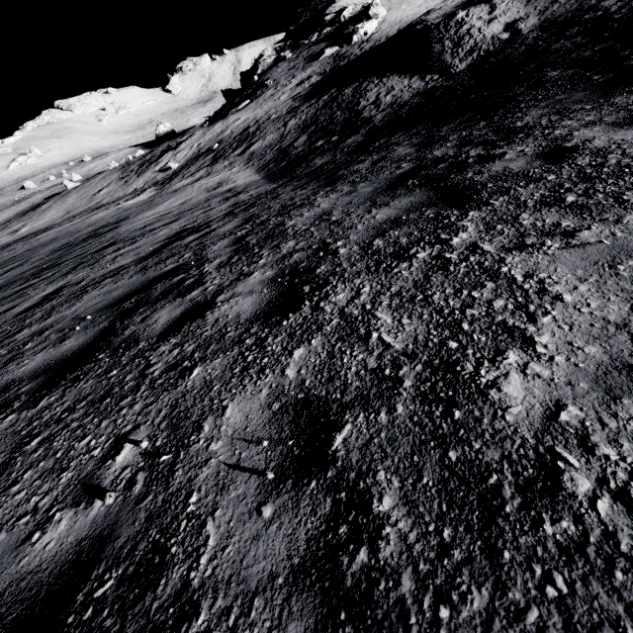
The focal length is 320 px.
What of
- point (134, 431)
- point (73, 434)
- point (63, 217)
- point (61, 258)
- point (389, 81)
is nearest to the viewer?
point (134, 431)

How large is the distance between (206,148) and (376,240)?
29.5m

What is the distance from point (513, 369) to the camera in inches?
52.2

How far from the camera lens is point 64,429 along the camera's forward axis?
2027 millimetres

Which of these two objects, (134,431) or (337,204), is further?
(337,204)

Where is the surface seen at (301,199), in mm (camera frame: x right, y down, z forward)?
(-311, -2377, 6418)

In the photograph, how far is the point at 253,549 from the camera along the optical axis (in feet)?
3.51

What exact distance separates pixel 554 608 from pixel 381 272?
1968 millimetres

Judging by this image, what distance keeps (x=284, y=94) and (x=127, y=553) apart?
37.9 m

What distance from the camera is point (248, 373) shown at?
189 centimetres

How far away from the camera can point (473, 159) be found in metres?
4.33

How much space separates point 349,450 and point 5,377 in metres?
3.82

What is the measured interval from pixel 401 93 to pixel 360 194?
46.4ft

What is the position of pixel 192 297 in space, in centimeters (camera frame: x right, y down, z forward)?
(-134, -21, 342)

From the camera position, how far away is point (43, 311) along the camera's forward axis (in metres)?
5.23

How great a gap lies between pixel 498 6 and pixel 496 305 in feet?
80.6

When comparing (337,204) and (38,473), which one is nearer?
(38,473)

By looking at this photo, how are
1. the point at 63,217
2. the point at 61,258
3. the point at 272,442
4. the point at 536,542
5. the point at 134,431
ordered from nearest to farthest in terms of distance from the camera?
1. the point at 536,542
2. the point at 272,442
3. the point at 134,431
4. the point at 61,258
5. the point at 63,217

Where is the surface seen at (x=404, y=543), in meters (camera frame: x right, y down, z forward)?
(0.26, 0.68, 0.95)

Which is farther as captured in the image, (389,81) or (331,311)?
(389,81)

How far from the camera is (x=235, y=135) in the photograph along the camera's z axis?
84.6 ft

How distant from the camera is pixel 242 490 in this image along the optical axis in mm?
1267

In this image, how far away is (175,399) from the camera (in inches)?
75.3
